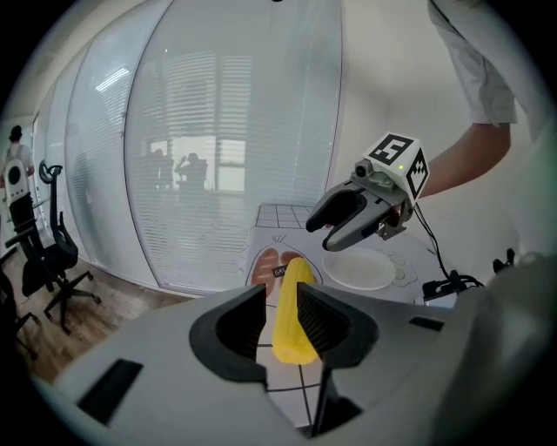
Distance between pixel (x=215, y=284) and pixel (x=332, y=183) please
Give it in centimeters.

approx 91.9 cm

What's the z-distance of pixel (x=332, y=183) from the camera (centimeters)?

Maybe 57.9 cm.

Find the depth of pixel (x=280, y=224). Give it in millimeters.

The depth is 410 mm.

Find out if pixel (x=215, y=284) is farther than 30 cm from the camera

Yes.

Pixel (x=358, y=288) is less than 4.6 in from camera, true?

No.

